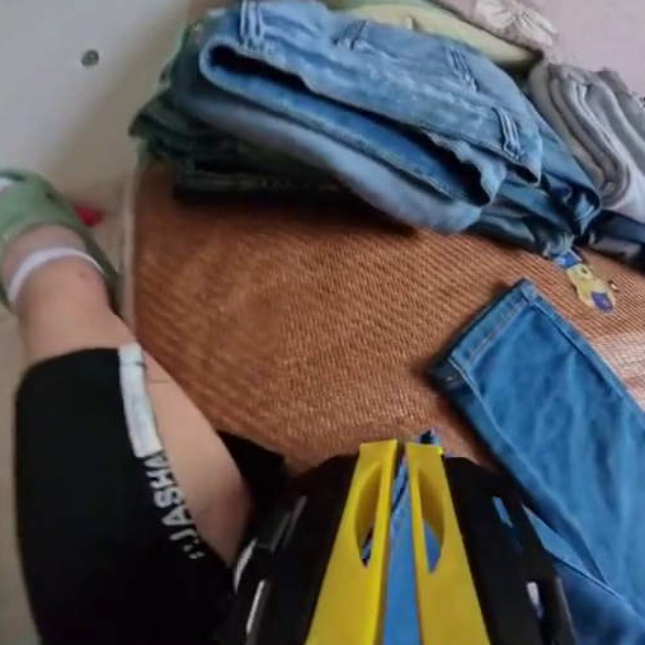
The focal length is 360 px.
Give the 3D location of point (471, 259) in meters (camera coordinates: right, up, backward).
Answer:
(0.279, 0.135, -0.666)

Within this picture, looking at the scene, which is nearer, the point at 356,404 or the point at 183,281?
the point at 356,404

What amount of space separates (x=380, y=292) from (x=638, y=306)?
27.81 inches

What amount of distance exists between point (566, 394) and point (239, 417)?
0.552m

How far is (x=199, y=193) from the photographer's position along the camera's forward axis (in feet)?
2.109

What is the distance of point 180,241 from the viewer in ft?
2.095

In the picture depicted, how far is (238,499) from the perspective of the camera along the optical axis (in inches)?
13.69

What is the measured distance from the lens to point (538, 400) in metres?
0.517

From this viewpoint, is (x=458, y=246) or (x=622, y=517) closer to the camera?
(x=622, y=517)

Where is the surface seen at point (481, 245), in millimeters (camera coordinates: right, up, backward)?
(311, 173, -693)

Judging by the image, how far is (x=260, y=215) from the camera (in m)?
0.655

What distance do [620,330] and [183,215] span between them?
94.3 cm

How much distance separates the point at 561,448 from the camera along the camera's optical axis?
0.473 metres

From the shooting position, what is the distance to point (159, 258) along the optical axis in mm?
632

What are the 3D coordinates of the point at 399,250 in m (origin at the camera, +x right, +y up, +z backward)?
(0.131, 0.132, -0.642)

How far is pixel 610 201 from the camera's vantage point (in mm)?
645

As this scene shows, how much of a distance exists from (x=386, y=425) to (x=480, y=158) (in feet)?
1.456

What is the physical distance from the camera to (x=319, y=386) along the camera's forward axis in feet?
1.662

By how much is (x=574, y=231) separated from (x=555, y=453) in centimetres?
47.0

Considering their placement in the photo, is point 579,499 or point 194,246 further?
point 194,246

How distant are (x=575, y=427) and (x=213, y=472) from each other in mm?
578
